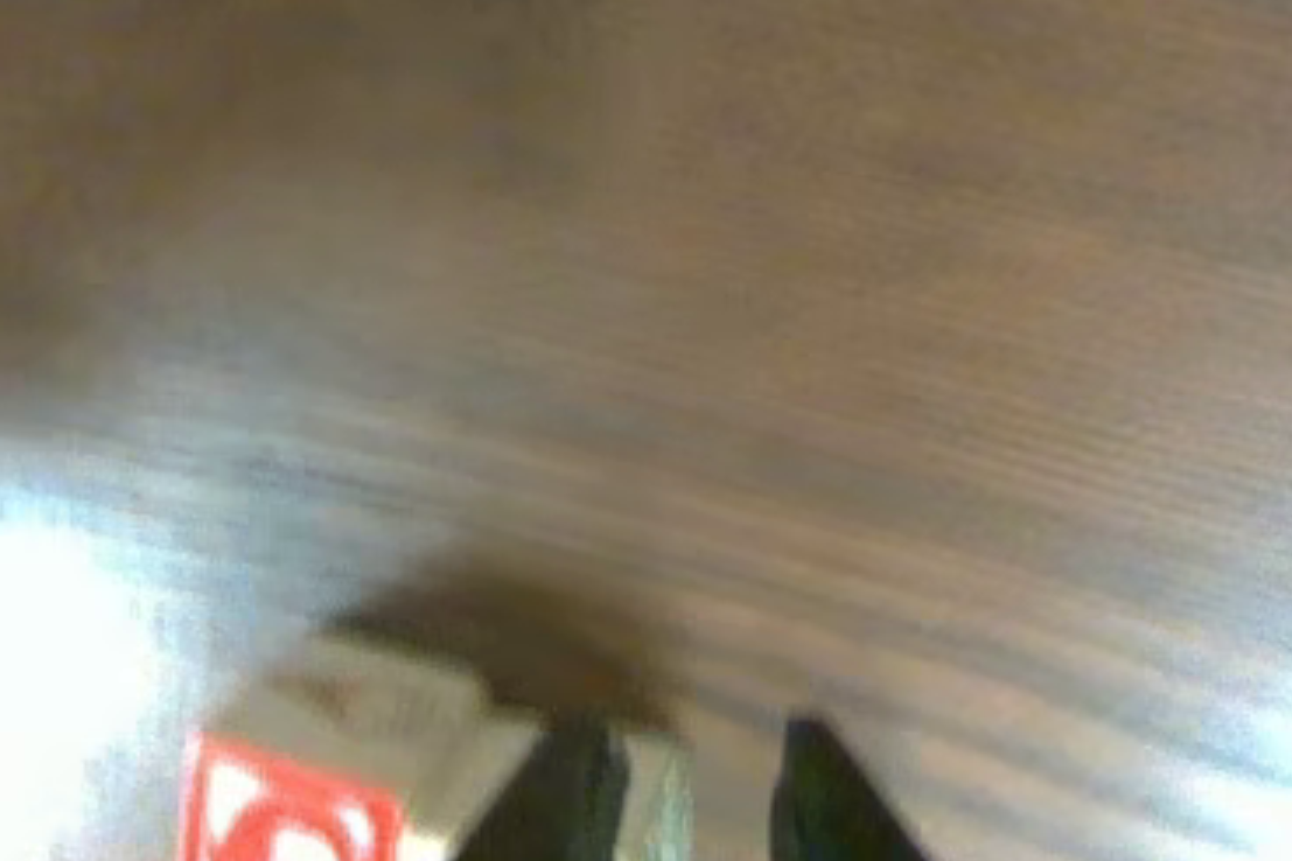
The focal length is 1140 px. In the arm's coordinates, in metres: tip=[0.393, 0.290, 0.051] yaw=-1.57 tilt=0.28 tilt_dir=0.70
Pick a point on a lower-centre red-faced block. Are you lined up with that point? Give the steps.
Lower-centre red-faced block: pixel (288, 827)
Going straight down, the gripper lands at: (768, 525)
Error right in the image ~ -0.056 m
Error up in the image ~ -0.034 m
Image right, in the arm's axes = (cos(yaw), sin(yaw)) = (cos(-1.57), sin(-1.57)) = (0.001, -1.000)
Image up, in the arm's axes = (-sin(yaw), cos(yaw)) = (1.000, 0.001)
Move = error right * image right + error up * image up = -0.056 * (0.001, -1.000) + (-0.034) * (1.000, 0.001) = (-0.034, 0.056) m
New position = tip + move = (0.393, 0.290) + (-0.034, 0.056) = (0.359, 0.346) m
Length of the move = sqrt((-0.034)**2 + 0.056**2) = 0.066 m
Lined up (within 0.02 m)? 0.066 >= 0.02, so no
